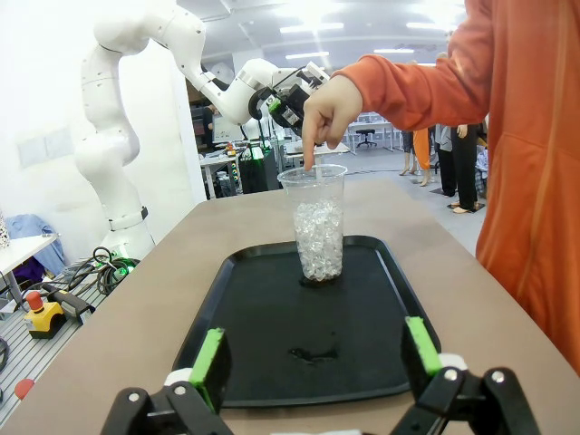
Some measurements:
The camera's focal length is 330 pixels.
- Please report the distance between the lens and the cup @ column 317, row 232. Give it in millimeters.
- 411 millimeters
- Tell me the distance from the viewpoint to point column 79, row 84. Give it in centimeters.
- 169.0 centimeters
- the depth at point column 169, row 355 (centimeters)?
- 32.7 centimeters
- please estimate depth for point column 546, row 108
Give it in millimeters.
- 258 millimeters
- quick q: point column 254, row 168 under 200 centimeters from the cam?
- No
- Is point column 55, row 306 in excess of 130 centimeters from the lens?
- No
